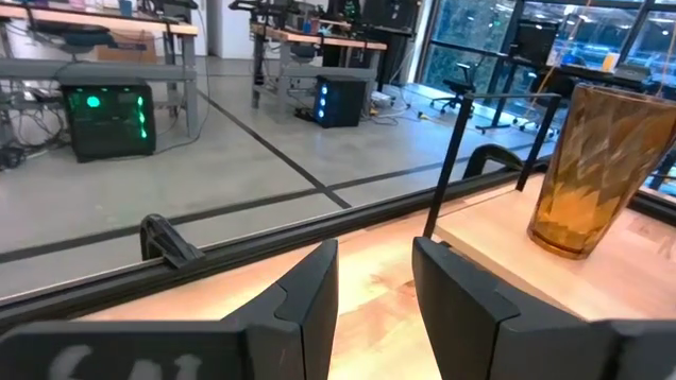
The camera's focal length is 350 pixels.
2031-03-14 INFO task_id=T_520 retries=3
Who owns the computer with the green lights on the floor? The photo can't tell us that.
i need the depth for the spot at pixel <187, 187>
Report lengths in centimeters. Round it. 206 centimeters
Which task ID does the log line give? The task ID is T_520.
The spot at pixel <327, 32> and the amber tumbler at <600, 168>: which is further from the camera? The spot at pixel <327, 32>
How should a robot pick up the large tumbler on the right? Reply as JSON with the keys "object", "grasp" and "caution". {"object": "tumbler", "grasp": "close the fingers gently around the sides and keep it upright", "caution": "avoid squeezing hard, as it may crack or slip"}
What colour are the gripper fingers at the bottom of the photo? The gripper fingers are black.
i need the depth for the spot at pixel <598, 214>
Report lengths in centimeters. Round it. 31 centimeters
